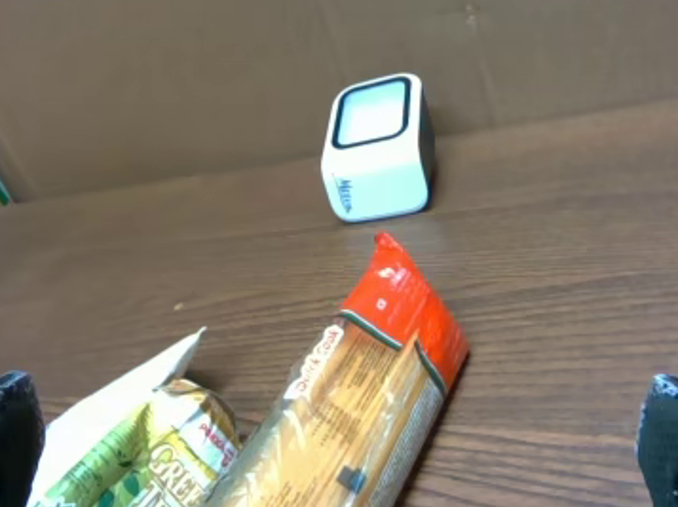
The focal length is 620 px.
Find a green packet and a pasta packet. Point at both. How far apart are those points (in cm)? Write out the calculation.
Green packet: pixel (139, 458), depth ≈ 31.5 cm
Pasta packet: pixel (325, 462), depth ≈ 26.9 cm
Difference in the image plane ≈ 9.8 cm
Depth difference = 31.5 - 26.9 = 4.6 cm
Straight-line distance = sqrt(difference in the image plane^2 + depth difference^2) = sqrt(9.8^2 + 4.6^2) = 10.8 cm
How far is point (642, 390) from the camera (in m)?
0.300
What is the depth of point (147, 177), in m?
0.891
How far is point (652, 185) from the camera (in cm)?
45.1
